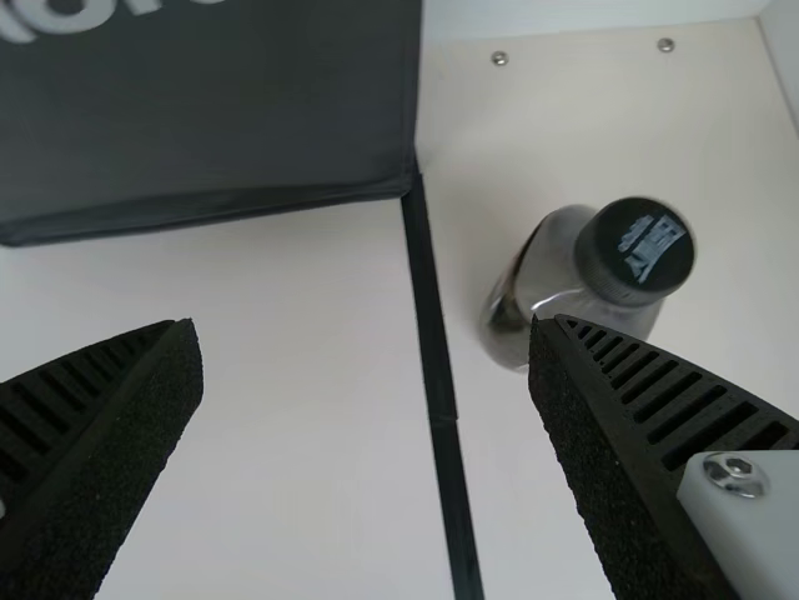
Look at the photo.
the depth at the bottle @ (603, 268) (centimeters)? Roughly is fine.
~18 centimeters
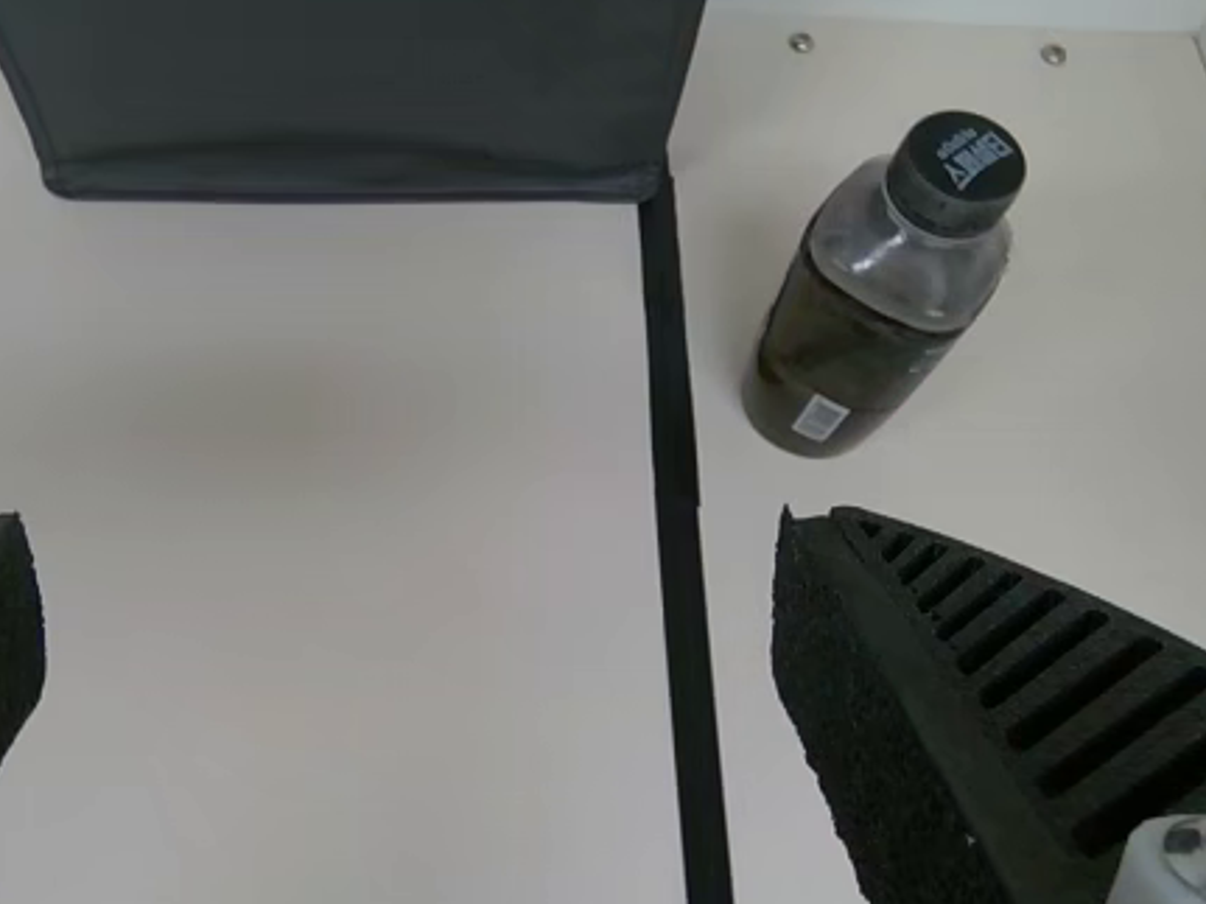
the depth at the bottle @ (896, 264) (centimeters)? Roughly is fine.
~37 centimeters
